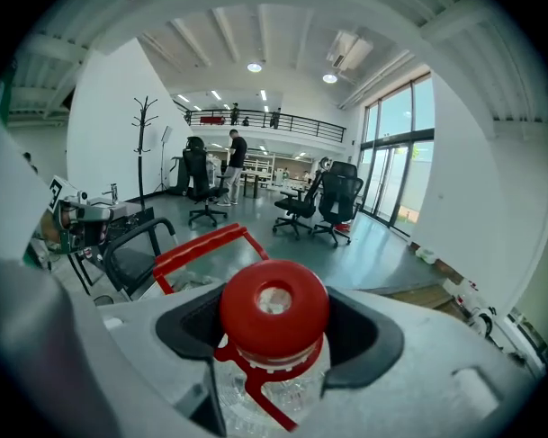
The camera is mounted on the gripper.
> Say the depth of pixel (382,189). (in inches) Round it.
Approximately 137 inches.
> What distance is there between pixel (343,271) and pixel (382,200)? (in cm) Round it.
Straight line: 362 centimetres.
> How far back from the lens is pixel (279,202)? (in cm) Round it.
I'd estimate 198 centimetres.
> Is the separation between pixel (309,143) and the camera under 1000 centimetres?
yes
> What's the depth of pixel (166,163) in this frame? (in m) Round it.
Around 3.00 metres.
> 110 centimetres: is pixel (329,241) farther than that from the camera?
yes
